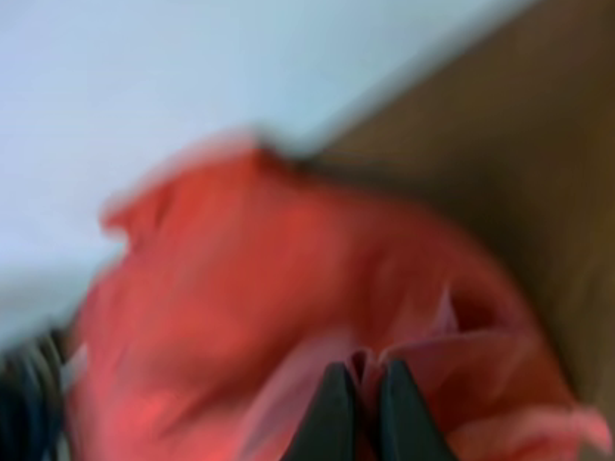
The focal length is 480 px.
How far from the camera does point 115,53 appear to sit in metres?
0.431

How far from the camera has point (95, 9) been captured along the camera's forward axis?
395 mm

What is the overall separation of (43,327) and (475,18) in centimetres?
73.8

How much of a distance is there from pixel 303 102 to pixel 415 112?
0.131 metres

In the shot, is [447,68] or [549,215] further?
[447,68]

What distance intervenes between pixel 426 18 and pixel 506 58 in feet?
0.325

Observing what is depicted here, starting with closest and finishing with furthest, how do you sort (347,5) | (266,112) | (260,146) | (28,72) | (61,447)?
(28,72), (347,5), (266,112), (260,146), (61,447)

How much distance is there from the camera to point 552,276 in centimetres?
42.5

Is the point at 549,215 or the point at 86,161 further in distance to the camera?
the point at 86,161

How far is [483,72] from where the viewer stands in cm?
51.4

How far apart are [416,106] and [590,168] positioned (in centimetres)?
20.4

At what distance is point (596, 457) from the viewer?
374 millimetres

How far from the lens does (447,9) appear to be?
51.3cm

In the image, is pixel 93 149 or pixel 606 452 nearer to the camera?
pixel 606 452

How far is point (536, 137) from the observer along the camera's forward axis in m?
0.466

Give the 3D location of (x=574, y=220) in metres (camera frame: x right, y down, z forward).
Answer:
(0.254, -0.010, 0.427)

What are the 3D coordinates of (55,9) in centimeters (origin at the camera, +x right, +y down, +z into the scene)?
(-19.0, -16.9, 38.6)

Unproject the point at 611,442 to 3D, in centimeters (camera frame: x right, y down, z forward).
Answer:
(25.2, 17.7, 37.0)

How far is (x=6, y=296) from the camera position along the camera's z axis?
67.3 centimetres

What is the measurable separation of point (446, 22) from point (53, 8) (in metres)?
0.385

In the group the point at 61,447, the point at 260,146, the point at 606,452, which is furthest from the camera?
the point at 61,447

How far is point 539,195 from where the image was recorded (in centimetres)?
45.0

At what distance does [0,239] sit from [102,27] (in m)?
0.299
